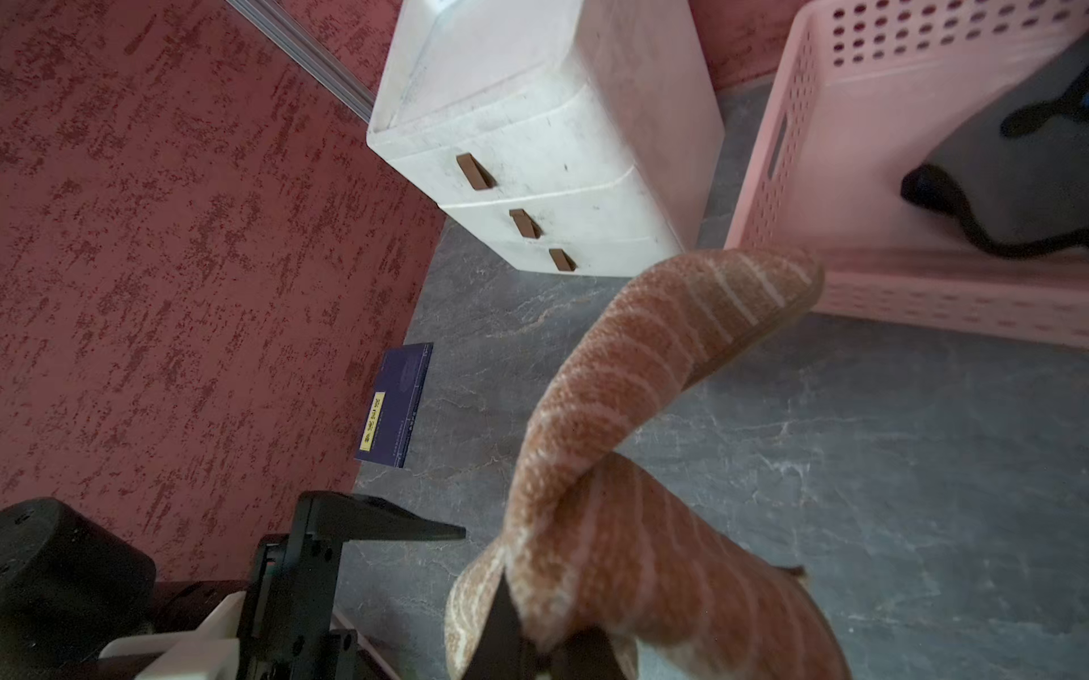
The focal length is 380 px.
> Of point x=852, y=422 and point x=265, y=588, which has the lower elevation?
point x=852, y=422
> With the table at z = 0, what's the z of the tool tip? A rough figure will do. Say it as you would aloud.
twenty-nine centimetres
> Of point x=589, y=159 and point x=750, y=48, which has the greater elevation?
point x=589, y=159
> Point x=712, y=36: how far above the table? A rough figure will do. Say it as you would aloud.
five centimetres
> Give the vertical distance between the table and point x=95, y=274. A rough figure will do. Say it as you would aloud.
thirty-seven centimetres
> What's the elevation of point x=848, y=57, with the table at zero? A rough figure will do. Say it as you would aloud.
three centimetres
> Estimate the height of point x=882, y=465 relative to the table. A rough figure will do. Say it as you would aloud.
zero centimetres
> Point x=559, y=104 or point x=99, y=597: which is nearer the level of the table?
point x=559, y=104
